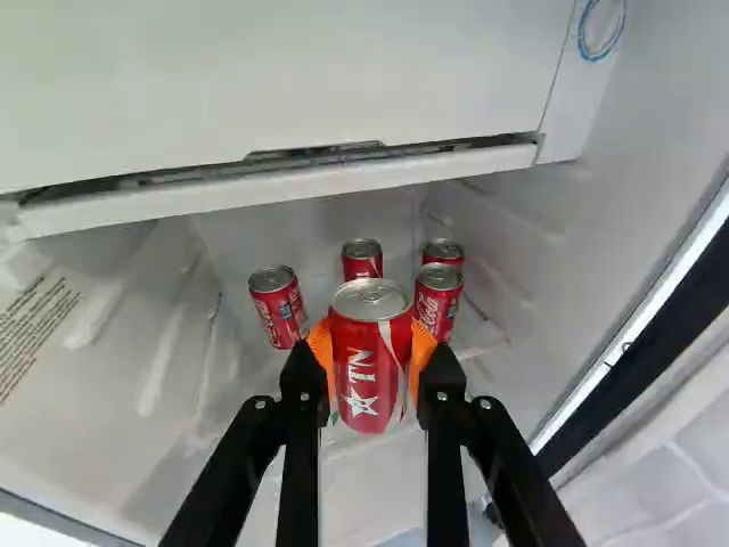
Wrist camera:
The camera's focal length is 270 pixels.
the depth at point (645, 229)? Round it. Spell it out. Eight inches.
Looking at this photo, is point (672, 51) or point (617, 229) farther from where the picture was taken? Point (617, 229).
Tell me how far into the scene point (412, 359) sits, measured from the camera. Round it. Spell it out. Six inches.
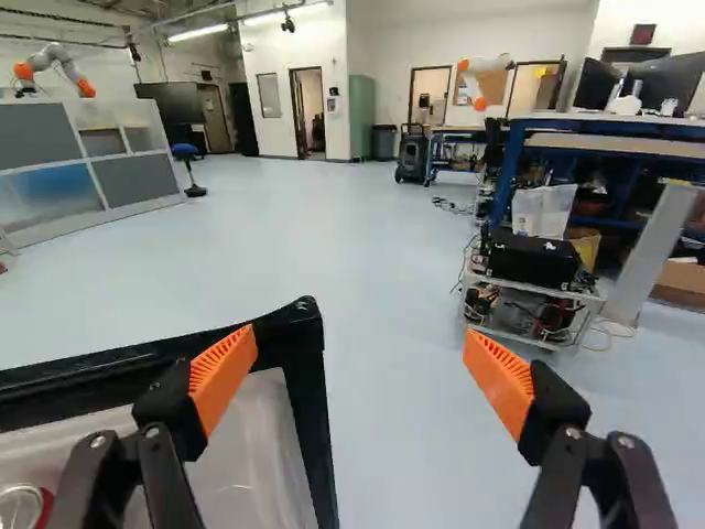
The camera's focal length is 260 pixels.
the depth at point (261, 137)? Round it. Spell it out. Two hundred seventy-five inches.
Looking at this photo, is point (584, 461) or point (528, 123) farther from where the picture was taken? Point (528, 123).
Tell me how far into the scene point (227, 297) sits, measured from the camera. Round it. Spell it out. Sixty-three inches.
